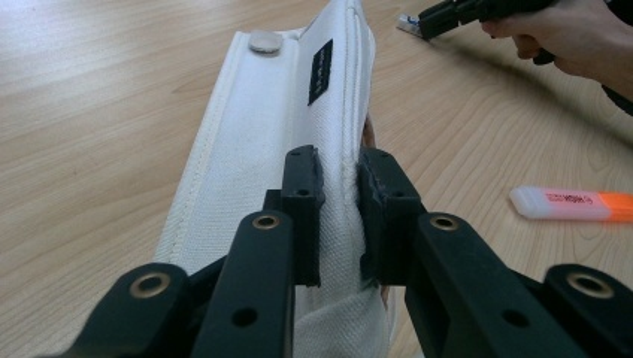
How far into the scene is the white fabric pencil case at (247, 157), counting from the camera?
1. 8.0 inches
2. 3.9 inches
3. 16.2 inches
1.
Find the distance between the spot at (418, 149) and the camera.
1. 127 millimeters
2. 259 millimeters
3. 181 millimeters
2.
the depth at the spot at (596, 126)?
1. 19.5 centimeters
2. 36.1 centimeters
2.
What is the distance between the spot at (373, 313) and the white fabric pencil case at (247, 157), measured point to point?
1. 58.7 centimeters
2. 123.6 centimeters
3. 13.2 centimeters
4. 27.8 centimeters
3.
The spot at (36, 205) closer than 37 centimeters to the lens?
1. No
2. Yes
2.
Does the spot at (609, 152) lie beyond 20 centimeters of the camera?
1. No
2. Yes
2.
